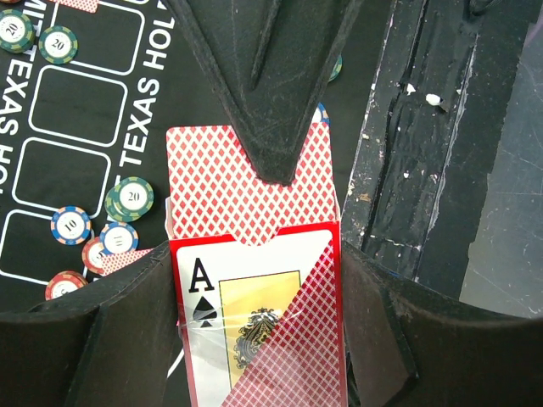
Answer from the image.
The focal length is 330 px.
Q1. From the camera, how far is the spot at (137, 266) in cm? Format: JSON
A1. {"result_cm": 10.7}

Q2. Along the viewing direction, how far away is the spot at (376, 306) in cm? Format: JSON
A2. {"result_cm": 8.9}

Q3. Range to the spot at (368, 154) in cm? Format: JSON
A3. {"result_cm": 37.2}

